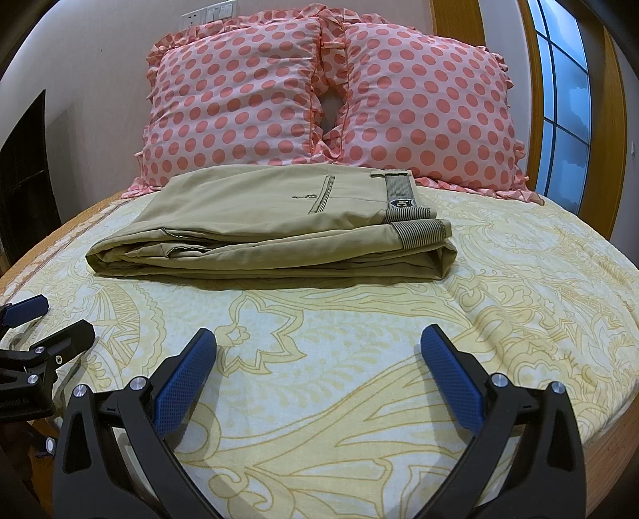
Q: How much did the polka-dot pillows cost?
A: The photo can't tell me what the pillows cost.
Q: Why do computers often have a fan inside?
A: The fan moves air over hot parts such as the processor so they don't overheat.
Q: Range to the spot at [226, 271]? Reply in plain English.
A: From the viewpoint of this photo, the spot at [226, 271] is 0.16 metres away.
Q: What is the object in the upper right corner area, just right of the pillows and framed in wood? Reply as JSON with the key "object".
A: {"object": "window"}
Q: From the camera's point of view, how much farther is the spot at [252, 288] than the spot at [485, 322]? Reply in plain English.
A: The spot at [252, 288] is more remote from the camera than the spot at [485, 322] by 0.04 metres.
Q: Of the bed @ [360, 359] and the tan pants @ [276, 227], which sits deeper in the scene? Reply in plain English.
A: Of the pair the bed @ [360, 359] and the tan pants @ [276, 227], the one farther out is the tan pants.
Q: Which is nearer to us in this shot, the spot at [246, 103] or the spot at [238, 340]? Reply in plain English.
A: Between the spot at [246, 103] and the spot at [238, 340], the one closer to the camera is the spot at [238, 340].
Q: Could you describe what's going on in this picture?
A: A folded khaki garment lies on a bed covered with a pale yellow patterned sheet, in front of two pink ruffled pillows with polka dots. Black gripper fingers with blue pads reach in from the bottom of the view, and part of another gripper shows at the left. Behind the bed are a plain wall and a wood-framed window with bluish panes.
